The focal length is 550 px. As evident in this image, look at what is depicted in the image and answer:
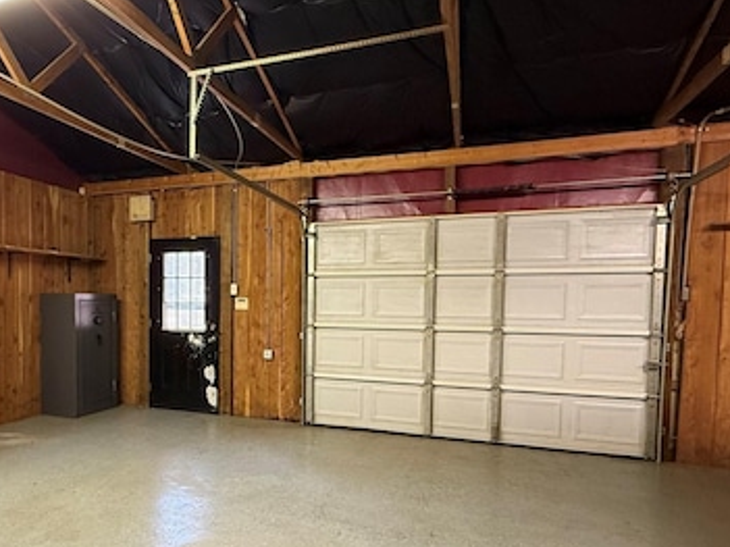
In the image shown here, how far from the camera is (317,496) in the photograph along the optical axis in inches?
137

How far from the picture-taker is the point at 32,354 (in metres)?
5.16

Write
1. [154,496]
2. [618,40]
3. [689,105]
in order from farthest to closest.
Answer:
[689,105] > [618,40] > [154,496]

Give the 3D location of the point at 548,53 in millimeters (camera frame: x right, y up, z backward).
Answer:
(1132, 1430, -4146)

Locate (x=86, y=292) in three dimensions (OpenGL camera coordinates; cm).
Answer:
(-328, -22, -586)

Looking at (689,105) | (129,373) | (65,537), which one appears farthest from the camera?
(129,373)

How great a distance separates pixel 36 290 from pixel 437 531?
4673mm

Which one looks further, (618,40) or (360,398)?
(360,398)

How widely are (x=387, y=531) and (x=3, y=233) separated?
4.51 m

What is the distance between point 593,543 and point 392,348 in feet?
8.60

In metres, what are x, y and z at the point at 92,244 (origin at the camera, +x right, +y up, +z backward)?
(-3.32, 0.36, -6.13)

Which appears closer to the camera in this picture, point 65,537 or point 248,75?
point 65,537

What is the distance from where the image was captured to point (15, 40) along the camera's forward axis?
13.0 feet

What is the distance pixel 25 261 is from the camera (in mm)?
5129

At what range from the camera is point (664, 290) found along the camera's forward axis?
5017 millimetres

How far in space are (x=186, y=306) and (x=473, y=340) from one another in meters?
3.07

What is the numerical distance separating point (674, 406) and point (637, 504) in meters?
1.44

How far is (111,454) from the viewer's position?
13.1 ft

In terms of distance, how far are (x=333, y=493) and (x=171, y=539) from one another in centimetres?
122

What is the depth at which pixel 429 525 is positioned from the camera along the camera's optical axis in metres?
3.15

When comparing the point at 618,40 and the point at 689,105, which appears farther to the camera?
the point at 689,105

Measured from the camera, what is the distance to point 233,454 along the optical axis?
14.0 feet

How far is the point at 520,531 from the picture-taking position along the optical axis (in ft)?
10.4
